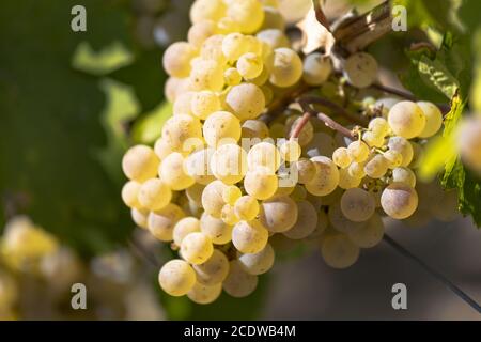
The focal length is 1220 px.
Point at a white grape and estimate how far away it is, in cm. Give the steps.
Location: (176, 277)
Edge pixels: (163, 266), (191, 289)
Size in the image = sqrt((191 - 163)**2 + (289 - 266)**2) = 36 px
Actual size ~ 1.3 cm
Depth = focal length * actual size / size in the image = 1220 * 1.3 / 36 = 44.1 cm
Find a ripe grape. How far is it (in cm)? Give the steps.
Location: (181, 131)
Edge pixels: (167, 142), (198, 120)
Size in the image = sqrt((198 - 167)**2 + (142 - 120)**2) = 38 px
Actual size ~ 1.4 cm
Depth = focal length * actual size / size in the image = 1220 * 1.4 / 38 = 44.9 cm
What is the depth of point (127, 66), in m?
0.61
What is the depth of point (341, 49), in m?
0.47
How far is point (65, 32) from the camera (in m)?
0.61
